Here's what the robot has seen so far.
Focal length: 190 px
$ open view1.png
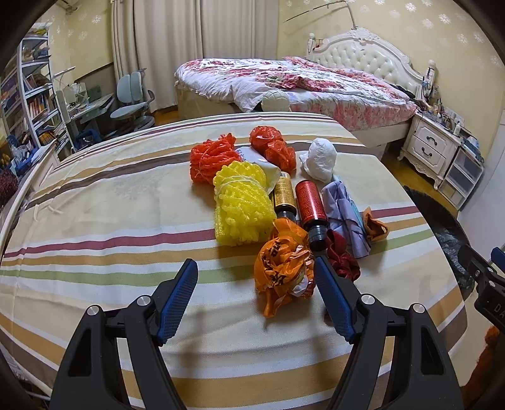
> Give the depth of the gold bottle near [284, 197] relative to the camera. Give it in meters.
0.175
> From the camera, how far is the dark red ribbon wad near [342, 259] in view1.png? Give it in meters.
0.130
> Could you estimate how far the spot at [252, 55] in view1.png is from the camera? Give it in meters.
2.310
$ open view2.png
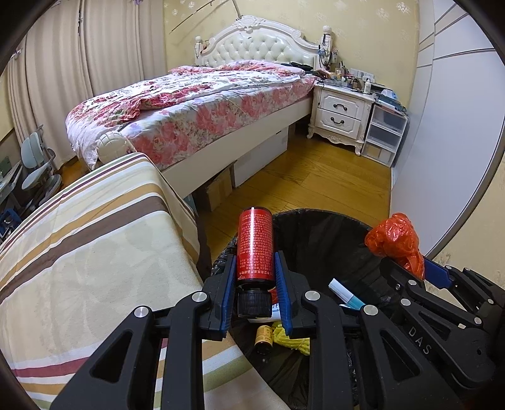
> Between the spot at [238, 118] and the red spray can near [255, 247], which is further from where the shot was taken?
spot at [238, 118]
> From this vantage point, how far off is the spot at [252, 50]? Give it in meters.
1.671
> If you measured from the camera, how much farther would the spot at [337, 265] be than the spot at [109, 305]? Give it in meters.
0.174
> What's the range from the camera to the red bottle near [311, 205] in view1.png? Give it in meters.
0.171
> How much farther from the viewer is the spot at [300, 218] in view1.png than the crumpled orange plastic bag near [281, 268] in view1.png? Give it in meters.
0.062
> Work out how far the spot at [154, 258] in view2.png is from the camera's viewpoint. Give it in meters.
0.154
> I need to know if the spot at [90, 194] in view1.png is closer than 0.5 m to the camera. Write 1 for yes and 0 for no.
1
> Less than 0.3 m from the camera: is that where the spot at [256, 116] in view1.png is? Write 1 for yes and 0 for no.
0
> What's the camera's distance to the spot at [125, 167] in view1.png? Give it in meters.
0.258
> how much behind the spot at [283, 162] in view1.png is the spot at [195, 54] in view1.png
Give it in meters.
1.706
